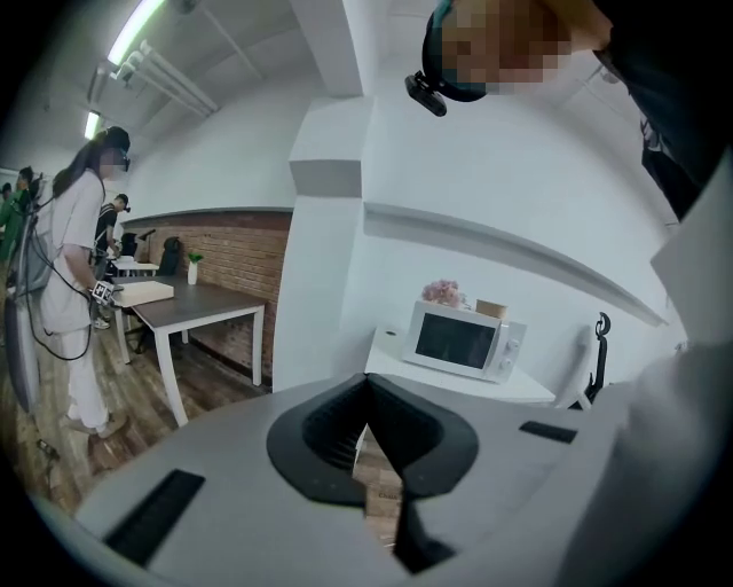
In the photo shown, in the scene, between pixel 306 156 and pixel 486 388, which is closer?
pixel 486 388

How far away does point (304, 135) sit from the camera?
2.466 ft

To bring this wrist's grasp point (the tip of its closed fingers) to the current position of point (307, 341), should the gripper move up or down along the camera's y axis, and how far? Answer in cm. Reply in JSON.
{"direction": "down", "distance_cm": 24.2}

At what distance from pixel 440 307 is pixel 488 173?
36.62 inches

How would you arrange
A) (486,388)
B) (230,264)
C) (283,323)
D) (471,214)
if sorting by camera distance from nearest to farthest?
(486,388), (471,214), (283,323), (230,264)

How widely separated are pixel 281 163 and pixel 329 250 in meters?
0.81

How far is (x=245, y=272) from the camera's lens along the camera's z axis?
1.25 metres

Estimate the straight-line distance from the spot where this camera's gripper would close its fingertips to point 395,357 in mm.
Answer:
631

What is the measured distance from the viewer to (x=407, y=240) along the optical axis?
1046mm

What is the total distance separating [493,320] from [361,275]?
2.521 feet

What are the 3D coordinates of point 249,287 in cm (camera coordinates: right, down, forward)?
(-93.7, -3.1, 124.6)

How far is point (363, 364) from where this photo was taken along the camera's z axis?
43.99 inches

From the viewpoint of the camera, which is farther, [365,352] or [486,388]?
[365,352]

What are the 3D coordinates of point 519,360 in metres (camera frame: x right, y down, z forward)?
(1.144, 0.516, 0.972)

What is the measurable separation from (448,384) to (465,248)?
0.84 m

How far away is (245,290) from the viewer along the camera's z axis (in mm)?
1253

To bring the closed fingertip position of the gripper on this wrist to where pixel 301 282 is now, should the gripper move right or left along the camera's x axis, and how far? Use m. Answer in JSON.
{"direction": "left", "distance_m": 0.368}

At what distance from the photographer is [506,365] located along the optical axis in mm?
505

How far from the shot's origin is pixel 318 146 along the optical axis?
2.436ft

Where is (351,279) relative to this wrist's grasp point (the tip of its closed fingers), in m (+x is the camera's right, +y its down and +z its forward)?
(-0.087, -0.121, 0.873)

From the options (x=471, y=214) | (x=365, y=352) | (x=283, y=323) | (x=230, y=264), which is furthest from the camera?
(x=230, y=264)

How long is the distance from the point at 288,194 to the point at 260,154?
53.0 centimetres

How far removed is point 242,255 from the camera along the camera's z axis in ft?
4.08

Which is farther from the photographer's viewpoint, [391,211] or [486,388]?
[391,211]

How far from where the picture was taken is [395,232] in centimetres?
105.4

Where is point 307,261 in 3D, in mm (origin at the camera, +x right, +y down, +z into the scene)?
(-324, -165, 942)

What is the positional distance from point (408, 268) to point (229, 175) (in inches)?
64.63
